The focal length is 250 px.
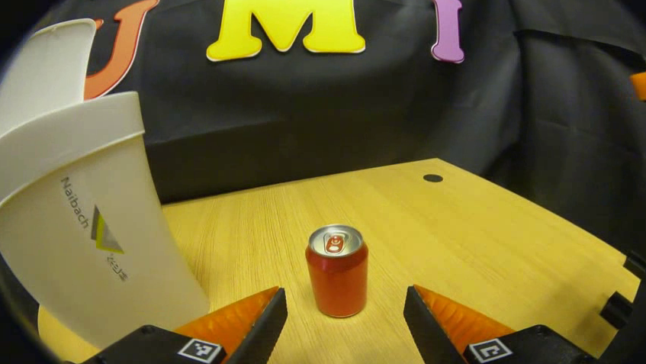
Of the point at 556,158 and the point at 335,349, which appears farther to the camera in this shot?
the point at 556,158

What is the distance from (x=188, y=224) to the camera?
1.413 ft

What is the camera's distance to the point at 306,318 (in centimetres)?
22.7

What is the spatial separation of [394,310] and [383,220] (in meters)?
0.204

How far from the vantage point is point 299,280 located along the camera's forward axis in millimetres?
287

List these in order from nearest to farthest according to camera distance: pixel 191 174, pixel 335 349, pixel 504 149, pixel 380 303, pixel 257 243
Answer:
pixel 335 349 < pixel 380 303 < pixel 257 243 < pixel 191 174 < pixel 504 149

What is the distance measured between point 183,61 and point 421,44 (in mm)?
567

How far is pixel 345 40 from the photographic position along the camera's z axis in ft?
1.523

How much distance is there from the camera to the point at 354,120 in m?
0.553

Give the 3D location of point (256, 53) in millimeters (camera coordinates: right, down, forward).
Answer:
(-142, -297, 424)

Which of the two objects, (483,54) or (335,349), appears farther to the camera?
(483,54)

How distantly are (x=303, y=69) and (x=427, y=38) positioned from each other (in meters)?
0.358

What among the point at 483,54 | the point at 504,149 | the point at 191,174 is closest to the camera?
the point at 191,174

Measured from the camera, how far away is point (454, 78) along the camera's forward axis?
1.906 feet

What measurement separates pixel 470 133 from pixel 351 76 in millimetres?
439

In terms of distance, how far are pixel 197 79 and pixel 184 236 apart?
1.128ft

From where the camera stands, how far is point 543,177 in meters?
0.562

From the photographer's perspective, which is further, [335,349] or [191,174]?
[191,174]

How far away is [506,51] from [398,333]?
98.2 cm

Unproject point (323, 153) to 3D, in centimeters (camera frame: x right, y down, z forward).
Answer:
(-0.1, -7.8, 57.4)

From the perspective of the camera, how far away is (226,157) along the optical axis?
503 millimetres

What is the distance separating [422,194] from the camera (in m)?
0.483

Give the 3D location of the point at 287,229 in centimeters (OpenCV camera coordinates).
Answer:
(-6.2, 9.0, 40.5)
